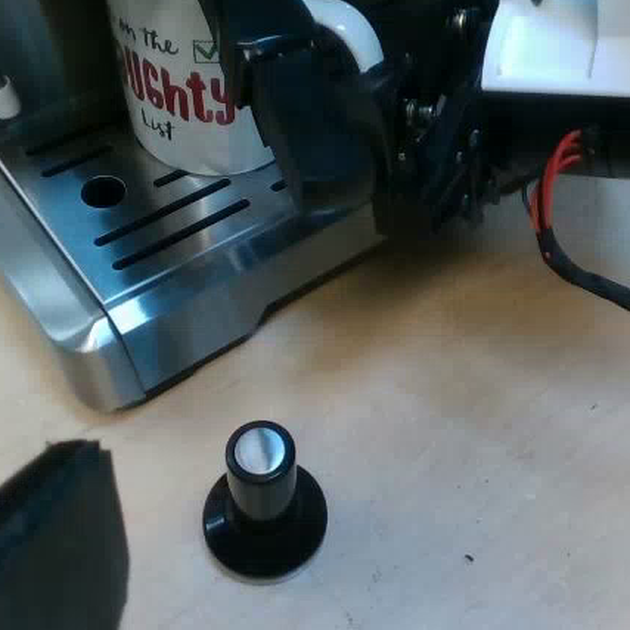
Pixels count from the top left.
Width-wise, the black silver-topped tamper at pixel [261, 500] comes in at 4.7 cm.
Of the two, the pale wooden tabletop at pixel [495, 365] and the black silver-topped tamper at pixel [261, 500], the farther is the pale wooden tabletop.
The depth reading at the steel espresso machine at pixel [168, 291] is 36.3 cm.
